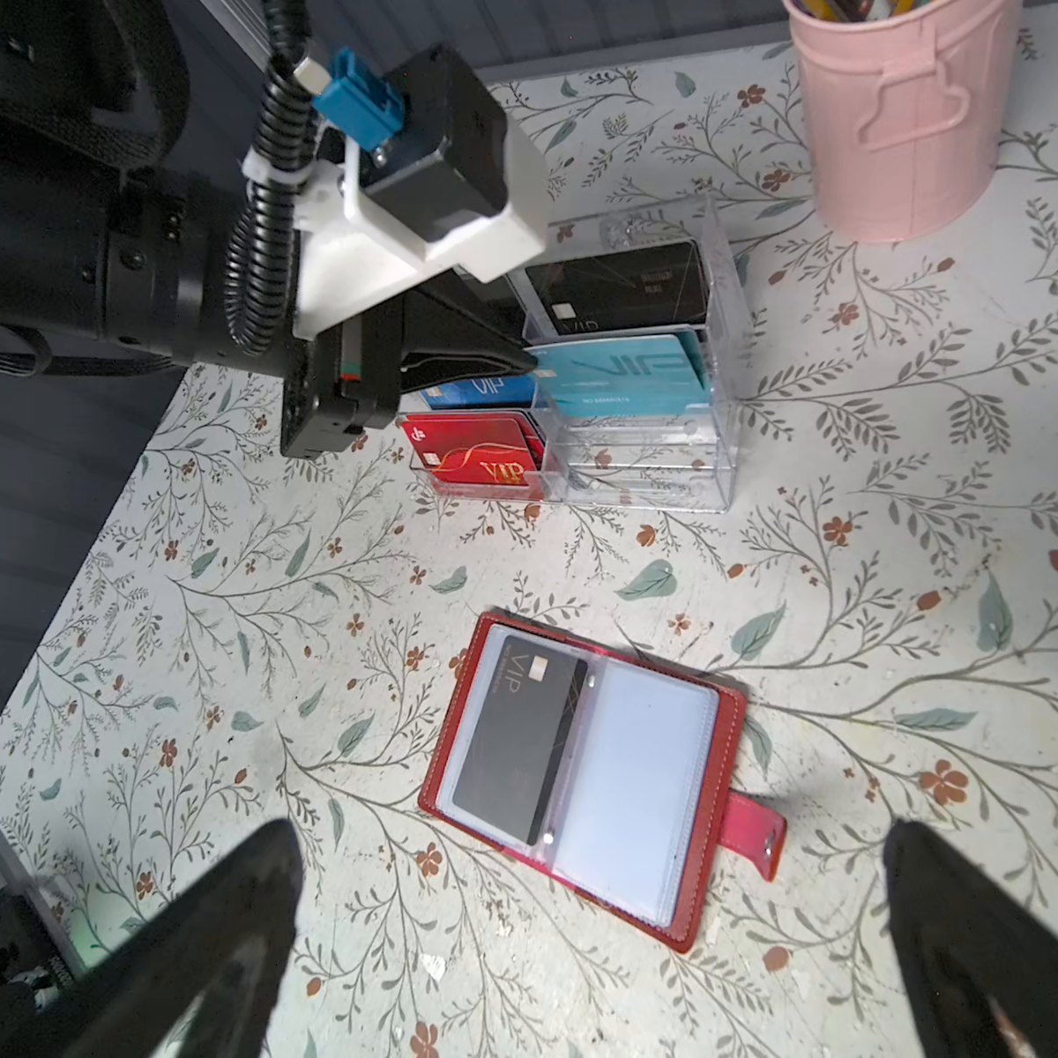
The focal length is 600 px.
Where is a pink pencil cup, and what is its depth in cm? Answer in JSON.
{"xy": [905, 82], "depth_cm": 24.1}
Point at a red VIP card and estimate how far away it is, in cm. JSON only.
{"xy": [471, 450], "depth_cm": 35.3}
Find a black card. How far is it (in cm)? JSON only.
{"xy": [512, 758], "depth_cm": 30.5}
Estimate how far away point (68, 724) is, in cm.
48.9
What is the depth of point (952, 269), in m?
0.300
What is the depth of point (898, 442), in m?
0.284
